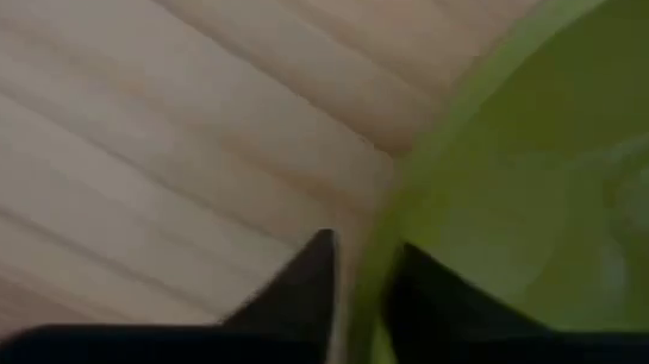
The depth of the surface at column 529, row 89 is 109 millimetres.
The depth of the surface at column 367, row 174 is 157 millimetres.
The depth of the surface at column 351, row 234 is 160 millimetres.
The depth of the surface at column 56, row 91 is 134 millimetres.
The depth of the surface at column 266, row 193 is 151 millimetres.
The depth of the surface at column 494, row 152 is 115 millimetres.
